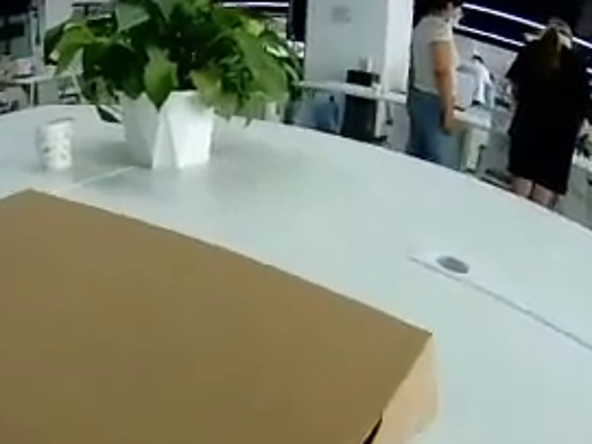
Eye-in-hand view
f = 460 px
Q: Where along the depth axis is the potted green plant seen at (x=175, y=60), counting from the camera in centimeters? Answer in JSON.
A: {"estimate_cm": 62.6}
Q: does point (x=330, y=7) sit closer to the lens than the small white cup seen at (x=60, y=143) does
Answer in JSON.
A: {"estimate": false}
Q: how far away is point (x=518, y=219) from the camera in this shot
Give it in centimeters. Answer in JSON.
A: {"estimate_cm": 78.6}
